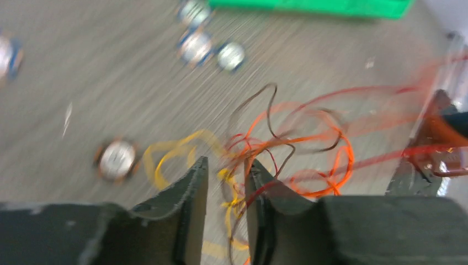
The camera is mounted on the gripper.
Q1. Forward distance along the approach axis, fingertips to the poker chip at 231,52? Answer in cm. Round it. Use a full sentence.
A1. The poker chip at 231,52 lies ahead of the gripper tips, along the gripper axis, by 18 cm.

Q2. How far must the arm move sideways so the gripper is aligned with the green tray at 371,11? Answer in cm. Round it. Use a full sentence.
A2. The lateral offset of the green tray from the gripper fingertips is 22 cm right.

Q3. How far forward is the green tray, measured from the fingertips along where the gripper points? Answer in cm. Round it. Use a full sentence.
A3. Only counting the approach direction, the green tray is forward of the fingertip plane by 31 cm.

